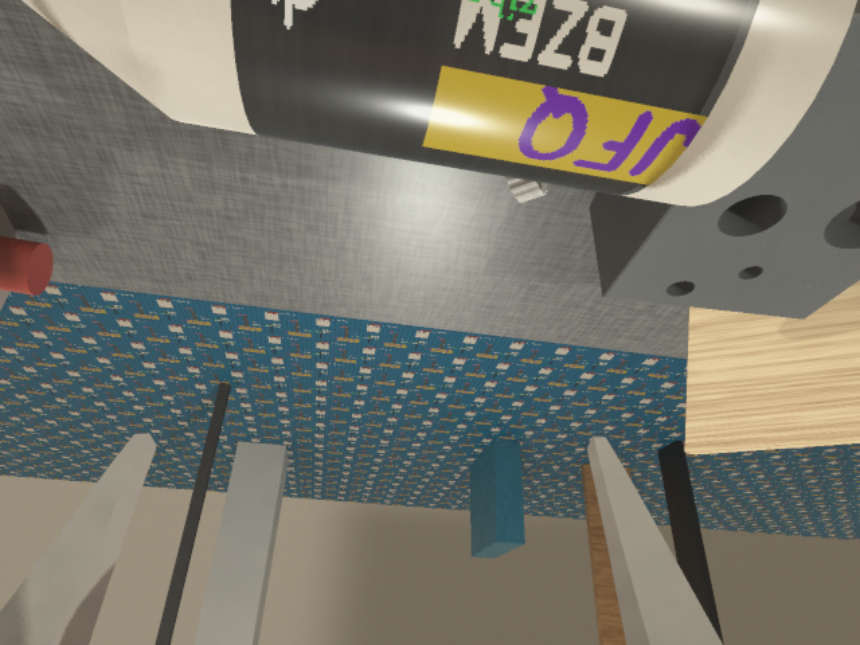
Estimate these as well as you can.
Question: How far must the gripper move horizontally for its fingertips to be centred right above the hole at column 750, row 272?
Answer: 10 centimeters

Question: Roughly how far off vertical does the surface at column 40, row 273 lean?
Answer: 0°

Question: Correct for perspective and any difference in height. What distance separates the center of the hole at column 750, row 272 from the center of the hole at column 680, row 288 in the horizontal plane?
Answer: 2 centimeters

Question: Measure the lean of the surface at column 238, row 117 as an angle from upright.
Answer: 64°

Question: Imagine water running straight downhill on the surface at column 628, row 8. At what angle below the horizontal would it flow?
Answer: 36°

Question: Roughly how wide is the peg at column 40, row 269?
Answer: 2 centimeters

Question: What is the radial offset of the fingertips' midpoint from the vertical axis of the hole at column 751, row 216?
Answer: 9 centimeters

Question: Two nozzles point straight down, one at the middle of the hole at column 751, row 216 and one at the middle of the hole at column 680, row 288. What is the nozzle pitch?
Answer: 3 centimeters

